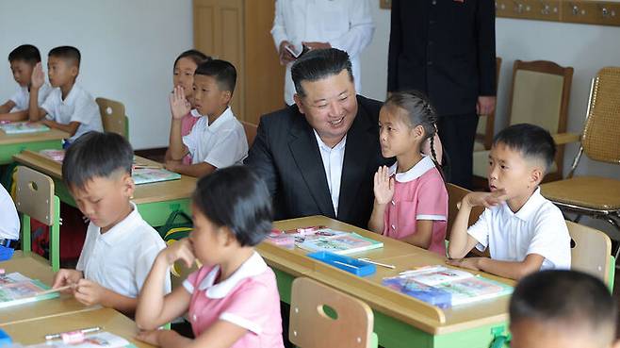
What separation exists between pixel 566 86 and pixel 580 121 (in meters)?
0.22

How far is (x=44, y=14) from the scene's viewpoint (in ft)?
23.8

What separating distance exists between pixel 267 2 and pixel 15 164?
307 cm

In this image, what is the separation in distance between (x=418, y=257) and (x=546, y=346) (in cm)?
134

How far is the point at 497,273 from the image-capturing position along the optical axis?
2.64 meters

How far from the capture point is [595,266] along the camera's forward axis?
109 inches

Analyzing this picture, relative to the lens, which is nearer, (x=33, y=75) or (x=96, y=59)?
(x=33, y=75)

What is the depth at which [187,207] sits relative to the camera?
3.72 m

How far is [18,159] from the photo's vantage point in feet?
14.7

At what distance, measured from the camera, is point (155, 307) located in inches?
86.2

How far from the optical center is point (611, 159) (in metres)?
4.88

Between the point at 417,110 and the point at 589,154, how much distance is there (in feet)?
6.69

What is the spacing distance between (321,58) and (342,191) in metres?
0.48

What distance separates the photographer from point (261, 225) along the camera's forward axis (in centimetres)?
204

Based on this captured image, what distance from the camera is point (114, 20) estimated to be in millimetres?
7531

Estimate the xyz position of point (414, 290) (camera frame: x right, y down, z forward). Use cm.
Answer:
(26, 29, 239)

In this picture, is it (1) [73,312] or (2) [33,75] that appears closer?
(1) [73,312]

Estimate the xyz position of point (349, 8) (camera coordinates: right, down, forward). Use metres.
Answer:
(0.23, -0.95, 5.52)

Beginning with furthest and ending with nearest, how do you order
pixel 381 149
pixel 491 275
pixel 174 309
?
pixel 381 149
pixel 491 275
pixel 174 309

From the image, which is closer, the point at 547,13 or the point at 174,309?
the point at 174,309

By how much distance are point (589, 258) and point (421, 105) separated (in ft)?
2.57

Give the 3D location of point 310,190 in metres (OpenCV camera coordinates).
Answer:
(0.00, 0.06, 3.42)

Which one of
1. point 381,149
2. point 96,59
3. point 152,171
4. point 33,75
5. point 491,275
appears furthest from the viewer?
point 96,59
